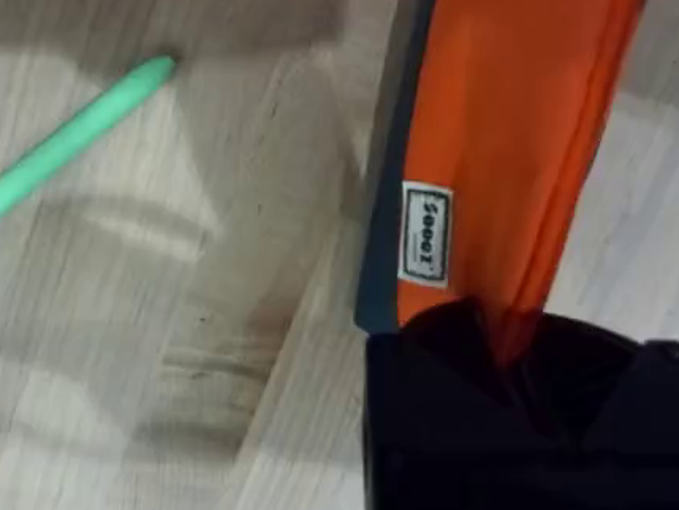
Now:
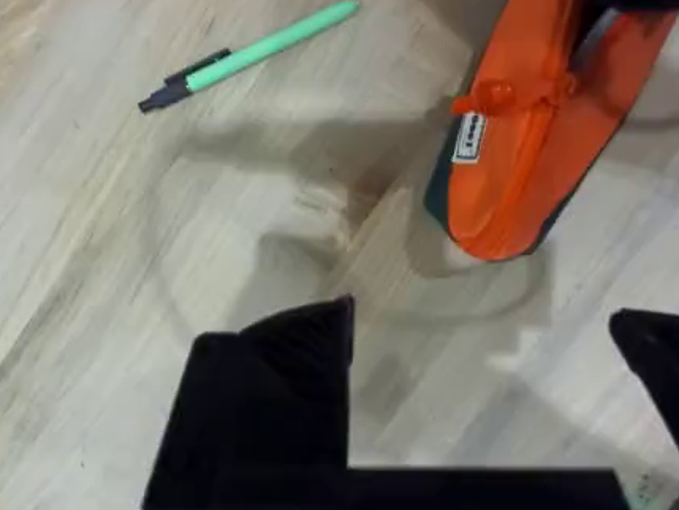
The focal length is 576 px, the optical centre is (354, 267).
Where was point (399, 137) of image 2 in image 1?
[291, 244]
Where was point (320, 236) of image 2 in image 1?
[211, 412]
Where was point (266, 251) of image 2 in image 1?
[139, 456]
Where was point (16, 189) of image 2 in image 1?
out of view
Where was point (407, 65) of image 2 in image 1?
[277, 137]
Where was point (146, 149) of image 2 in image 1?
out of view
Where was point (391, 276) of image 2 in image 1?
[326, 423]
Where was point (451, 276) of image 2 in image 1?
hidden
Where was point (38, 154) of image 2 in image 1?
out of view
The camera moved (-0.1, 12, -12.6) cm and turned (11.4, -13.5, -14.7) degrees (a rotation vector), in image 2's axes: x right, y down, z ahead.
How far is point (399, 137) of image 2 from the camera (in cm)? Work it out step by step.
Same point in image 1: (291, 244)
Lens distortion: small
Without the rotation = (291, 244) rotated by (-11.4, 13.5, 14.7) degrees = (419, 361)
Shift in y = 361 - 137 = 224 px
Pixels from centre = 361 - 267 = 94 px
Depth = (focal length × move down - pixels from centre × move ahead) / shift = (576 × 12 - 94 × (-12.6)) / 224 = (6912 - (-1184.4)) / 224 = 8096.4 / 224 = 36.1 cm
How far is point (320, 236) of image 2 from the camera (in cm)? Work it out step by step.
Same point in image 1: (211, 412)
Lens distortion: small
Without the rotation = (211, 412) rotated by (-11.4, 13.5, 14.7) degrees = (296, 507)
Shift in y = 507 - 236 = 271 px
Pixels from centre = 507 - 267 = 240 px
Depth = (focal length × move down - pixels from centre × move ahead) / shift = (576 × 12 - 240 × (-12.6)) / 271 = (6912 - (-3024)) / 271 = 9936 / 271 = 36.7 cm
